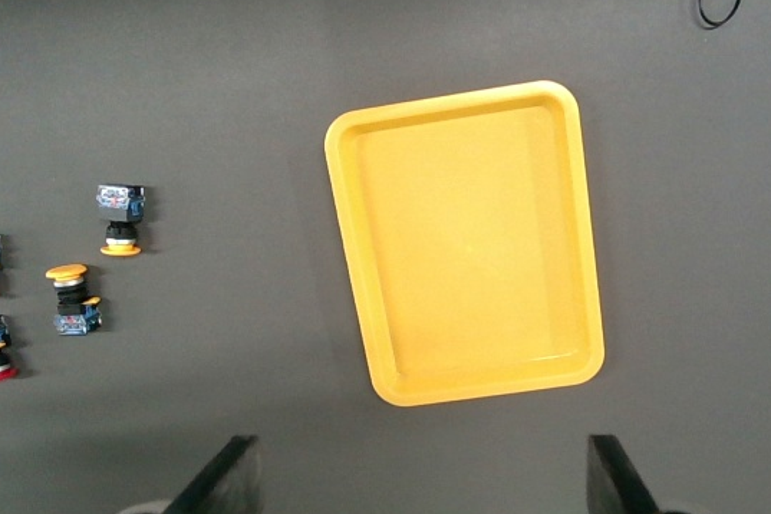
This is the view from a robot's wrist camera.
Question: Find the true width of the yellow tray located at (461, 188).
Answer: Around 26.6 centimetres.

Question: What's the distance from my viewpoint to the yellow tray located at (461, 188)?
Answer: Around 61.5 centimetres.

